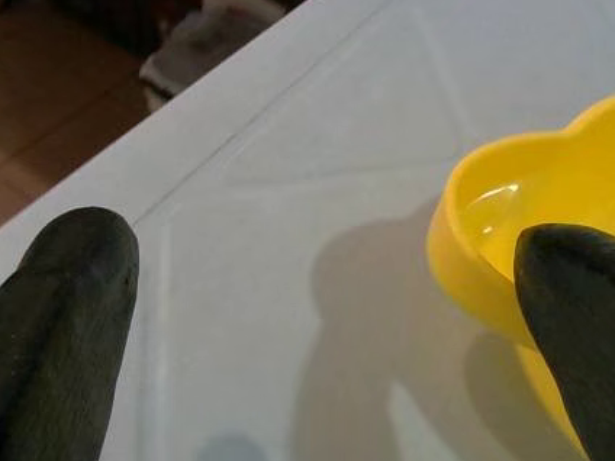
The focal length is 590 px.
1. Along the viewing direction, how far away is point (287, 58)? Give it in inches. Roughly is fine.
9 inches.
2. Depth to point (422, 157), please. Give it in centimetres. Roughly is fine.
19 centimetres.
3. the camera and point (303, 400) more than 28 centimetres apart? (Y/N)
N.
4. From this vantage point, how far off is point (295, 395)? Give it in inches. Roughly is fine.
6 inches.
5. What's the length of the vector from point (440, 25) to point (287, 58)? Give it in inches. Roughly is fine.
3 inches.
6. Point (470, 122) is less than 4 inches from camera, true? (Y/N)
N.
